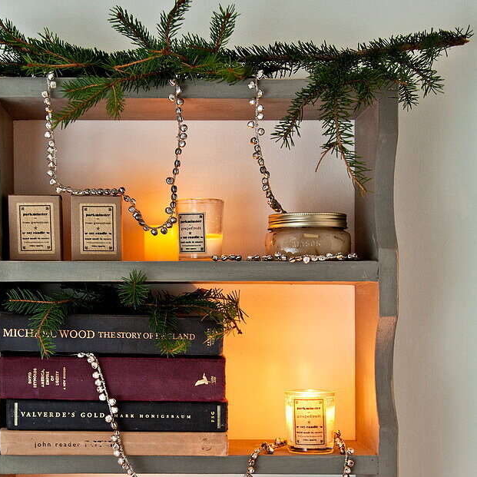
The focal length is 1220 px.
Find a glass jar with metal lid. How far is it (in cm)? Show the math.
Location: (307, 233)
Edge pixels: (266, 233), (349, 235)
Span in pixels = √((349 − 266)² + (235 − 233)²) = 83 px
Real span ≈ 8.7 cm
Distance from the camera = focal length × real span ÷ span in pixels = 1220 × 8.7 ÷ 83 = 127.9 cm
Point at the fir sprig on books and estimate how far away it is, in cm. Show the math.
Location: (129, 301)
Edge pixels: (4, 305), (243, 313)
Span in pixels = √((243 − 4)² + (313 − 305)²) = 239 px
Real span ≈ 25.1 cm
Distance from the camera = focal length × real span ÷ span in pixels = 1220 × 25.1 ÷ 239 = 128.1 cm
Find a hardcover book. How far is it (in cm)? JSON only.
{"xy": [104, 443], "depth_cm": 126.1}
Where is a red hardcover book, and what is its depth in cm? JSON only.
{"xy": [115, 375], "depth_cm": 126.4}
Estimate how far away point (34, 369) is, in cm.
126.2
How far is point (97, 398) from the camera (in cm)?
126.5
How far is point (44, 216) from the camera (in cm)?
128.4
